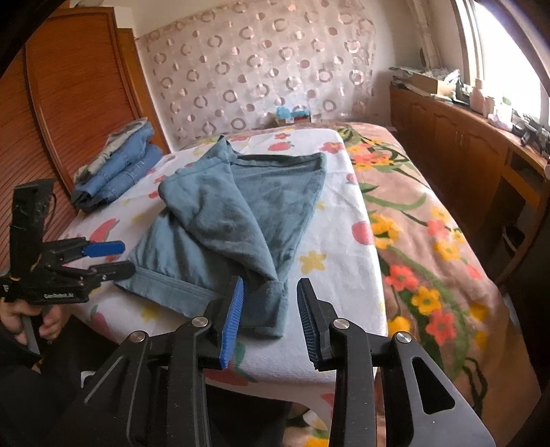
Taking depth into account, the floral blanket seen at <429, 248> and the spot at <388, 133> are 39 in apart.
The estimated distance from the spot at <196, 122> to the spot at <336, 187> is 88 in.
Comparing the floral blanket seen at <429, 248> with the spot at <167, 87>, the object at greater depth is the spot at <167, 87>.
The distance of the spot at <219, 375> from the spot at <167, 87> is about 98 in.
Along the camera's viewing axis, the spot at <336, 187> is 10 in out.
